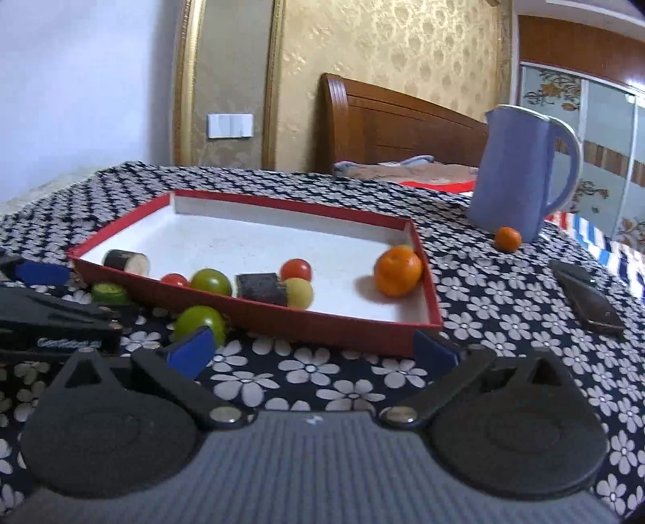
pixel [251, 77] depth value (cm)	98.3
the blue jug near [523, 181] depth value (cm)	40.5
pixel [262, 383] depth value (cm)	16.4
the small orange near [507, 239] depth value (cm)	37.8
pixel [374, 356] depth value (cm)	19.7
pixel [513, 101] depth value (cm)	235.8
